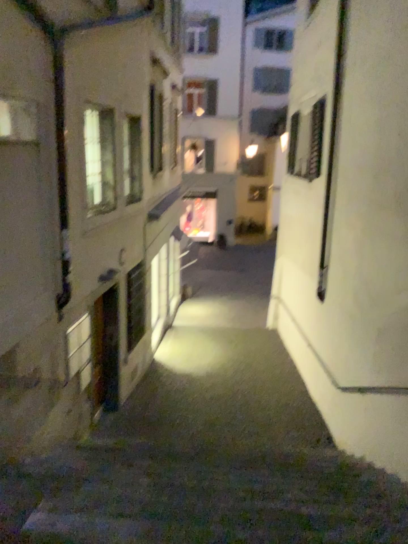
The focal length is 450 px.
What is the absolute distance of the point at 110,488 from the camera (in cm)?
292

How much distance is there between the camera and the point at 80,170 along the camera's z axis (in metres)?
4.68

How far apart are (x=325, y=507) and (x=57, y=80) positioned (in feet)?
13.6

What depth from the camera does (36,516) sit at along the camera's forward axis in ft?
7.34

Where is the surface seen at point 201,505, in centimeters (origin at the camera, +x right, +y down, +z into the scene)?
(-1, 138, 260)

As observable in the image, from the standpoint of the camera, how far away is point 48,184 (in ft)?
14.4

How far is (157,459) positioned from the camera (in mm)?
4090

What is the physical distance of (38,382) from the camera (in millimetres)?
4375

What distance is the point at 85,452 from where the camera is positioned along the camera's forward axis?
428 cm

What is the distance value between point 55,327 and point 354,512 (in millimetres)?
3218

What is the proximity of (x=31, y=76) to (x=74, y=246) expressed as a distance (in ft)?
5.50

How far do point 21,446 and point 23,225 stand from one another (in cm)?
198

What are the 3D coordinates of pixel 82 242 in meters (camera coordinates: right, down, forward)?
(-1.31, -0.26, 4.95)

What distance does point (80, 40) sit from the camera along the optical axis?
4469 mm

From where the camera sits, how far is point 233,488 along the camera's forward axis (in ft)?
10.0

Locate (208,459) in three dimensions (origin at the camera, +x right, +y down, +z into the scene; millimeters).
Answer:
(48, 1796, 4211)
